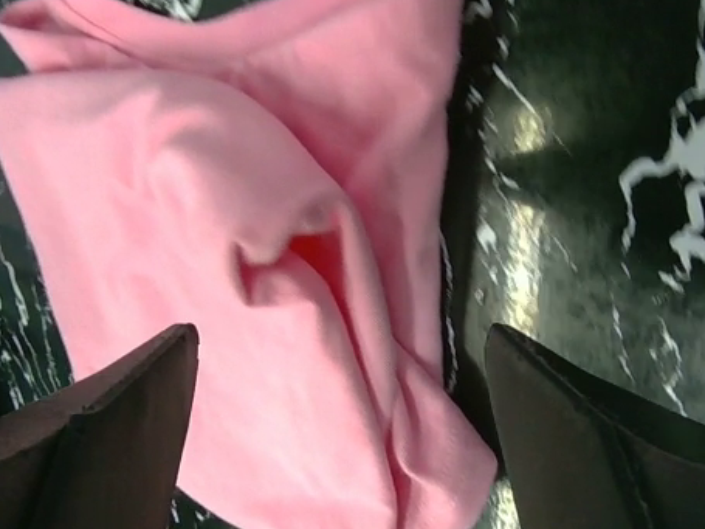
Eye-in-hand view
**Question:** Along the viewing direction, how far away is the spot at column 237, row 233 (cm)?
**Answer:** 15.9 centimetres

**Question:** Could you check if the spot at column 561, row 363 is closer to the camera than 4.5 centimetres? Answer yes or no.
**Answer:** no

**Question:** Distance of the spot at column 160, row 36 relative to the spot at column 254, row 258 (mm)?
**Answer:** 128 millimetres

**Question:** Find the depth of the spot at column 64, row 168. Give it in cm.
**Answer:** 27.1 centimetres

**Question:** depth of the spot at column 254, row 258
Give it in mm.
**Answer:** 160 millimetres

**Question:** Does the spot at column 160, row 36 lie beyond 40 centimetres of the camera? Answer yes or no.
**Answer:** no

